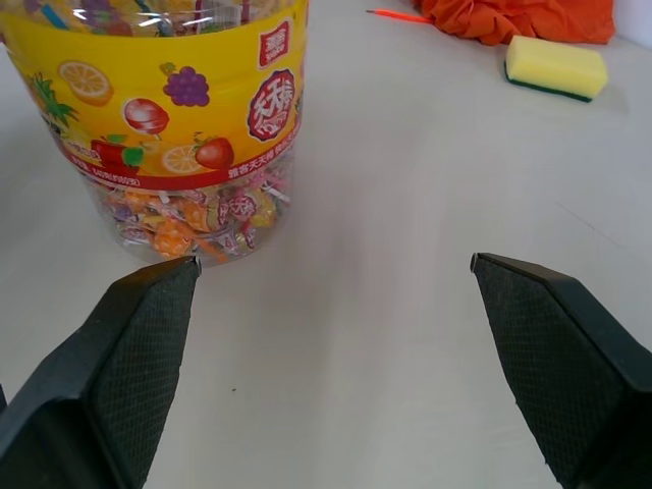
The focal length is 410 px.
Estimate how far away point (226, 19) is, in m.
0.148
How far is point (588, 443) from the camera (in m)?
0.062
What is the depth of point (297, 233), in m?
0.280
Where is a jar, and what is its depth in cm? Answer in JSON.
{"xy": [172, 112], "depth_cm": 16.4}
